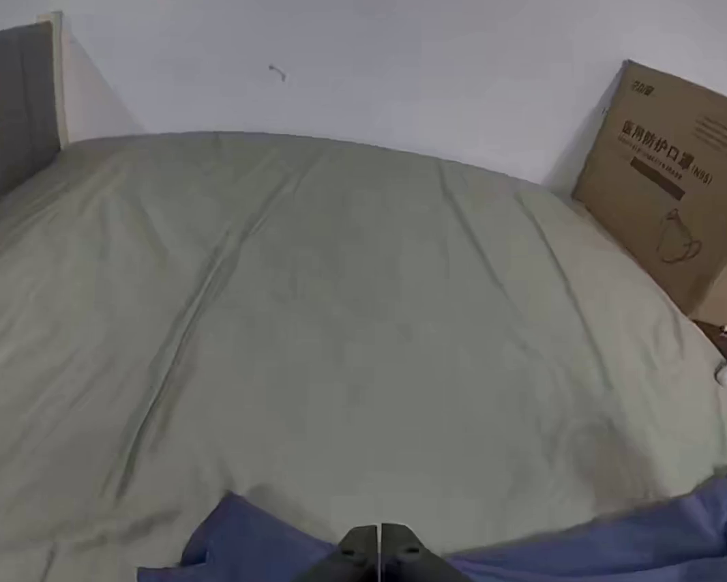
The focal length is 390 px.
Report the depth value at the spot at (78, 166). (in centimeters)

~69.0 centimeters

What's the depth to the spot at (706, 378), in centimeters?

~48.0 centimeters

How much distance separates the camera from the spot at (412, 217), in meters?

~0.650 meters

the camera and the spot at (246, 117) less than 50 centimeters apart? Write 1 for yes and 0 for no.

0

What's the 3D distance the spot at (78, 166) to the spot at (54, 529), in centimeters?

~79.5 centimeters

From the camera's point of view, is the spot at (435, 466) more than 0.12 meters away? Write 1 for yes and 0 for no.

1

